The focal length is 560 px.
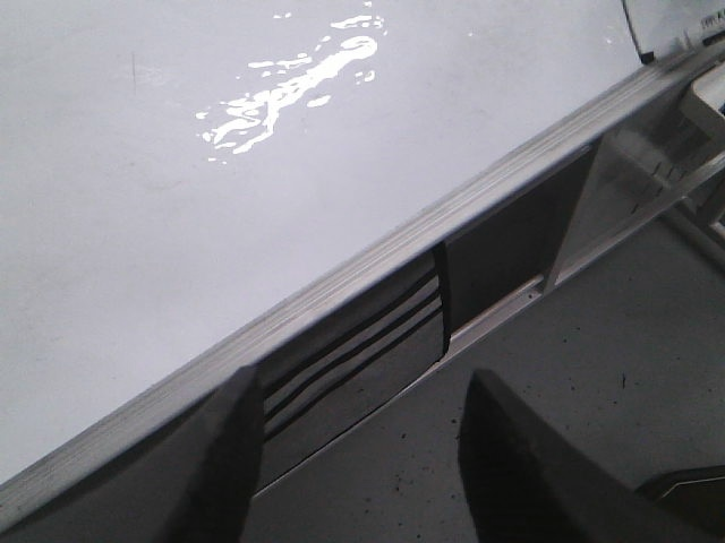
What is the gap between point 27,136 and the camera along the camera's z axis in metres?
0.23

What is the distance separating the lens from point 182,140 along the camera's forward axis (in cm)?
24.8

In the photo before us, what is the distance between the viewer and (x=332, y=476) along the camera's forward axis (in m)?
1.03

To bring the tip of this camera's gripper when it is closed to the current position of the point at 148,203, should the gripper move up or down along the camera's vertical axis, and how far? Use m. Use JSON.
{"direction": "up", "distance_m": 0.053}

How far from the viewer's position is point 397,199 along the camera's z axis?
29.2 centimetres

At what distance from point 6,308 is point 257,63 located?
152 millimetres

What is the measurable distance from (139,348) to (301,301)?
79 millimetres

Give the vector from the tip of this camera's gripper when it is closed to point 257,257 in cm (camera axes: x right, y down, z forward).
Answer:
(-5.1, -2.9, 15.7)

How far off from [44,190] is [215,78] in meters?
0.09

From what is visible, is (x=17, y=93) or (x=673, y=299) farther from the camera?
(x=673, y=299)

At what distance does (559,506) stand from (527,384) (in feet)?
3.47

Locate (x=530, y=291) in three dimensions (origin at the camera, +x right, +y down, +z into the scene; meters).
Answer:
(0.208, 0.053, 0.695)

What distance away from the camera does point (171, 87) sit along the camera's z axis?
0.24 metres

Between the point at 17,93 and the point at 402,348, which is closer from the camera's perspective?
the point at 17,93

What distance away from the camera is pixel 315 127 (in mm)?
268

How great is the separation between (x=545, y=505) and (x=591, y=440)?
1.05 metres

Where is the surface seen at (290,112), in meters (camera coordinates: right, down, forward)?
(-0.034, -0.064, 0.262)

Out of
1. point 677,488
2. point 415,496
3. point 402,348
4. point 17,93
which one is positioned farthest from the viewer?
point 415,496

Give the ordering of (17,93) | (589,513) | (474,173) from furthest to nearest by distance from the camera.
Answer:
(474,173)
(17,93)
(589,513)

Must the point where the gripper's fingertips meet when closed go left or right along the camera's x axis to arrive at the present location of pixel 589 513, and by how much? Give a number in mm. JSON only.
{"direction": "right", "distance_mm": 27}

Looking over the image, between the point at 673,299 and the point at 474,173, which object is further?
the point at 673,299

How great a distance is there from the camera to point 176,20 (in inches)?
9.30

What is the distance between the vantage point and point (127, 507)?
0.07 meters

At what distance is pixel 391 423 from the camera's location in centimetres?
106.3

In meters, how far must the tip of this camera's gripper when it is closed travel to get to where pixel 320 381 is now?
0.36

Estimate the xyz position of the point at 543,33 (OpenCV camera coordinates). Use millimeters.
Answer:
(94, -113, 296)

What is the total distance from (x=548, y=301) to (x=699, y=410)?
31.4cm
